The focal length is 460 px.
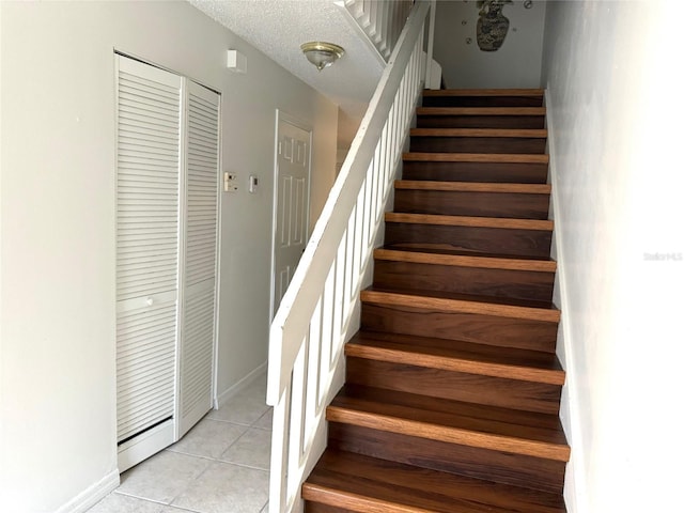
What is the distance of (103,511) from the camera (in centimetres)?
190

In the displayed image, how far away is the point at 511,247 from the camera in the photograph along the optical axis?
231cm

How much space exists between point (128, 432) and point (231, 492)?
557mm

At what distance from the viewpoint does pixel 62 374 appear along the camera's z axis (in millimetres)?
1739

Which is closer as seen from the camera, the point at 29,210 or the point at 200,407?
the point at 29,210

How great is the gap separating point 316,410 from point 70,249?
43.2 inches

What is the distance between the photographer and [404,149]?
288 cm

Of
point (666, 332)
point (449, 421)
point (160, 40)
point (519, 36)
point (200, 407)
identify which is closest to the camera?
point (666, 332)

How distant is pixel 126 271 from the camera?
2023 millimetres

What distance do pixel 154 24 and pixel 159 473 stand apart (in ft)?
6.80

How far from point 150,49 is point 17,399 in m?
1.51

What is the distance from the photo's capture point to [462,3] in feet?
15.2

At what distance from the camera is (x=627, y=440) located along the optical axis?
0.99 metres

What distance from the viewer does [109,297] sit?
1.93 meters

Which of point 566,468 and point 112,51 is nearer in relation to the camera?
point 566,468

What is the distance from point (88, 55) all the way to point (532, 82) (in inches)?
158

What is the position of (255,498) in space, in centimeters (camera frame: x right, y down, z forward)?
(-38, 106, 202)

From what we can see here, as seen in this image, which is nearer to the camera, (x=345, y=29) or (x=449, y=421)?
(x=449, y=421)

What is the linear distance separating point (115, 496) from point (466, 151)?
2592 mm

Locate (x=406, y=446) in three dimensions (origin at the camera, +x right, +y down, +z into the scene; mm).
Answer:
(234, 687, 1667)

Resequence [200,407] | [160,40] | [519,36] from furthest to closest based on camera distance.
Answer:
[519,36], [200,407], [160,40]

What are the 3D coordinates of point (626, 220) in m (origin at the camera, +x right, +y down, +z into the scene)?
(0.69, -0.09, 1.11)

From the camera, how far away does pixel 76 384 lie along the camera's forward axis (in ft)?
5.92
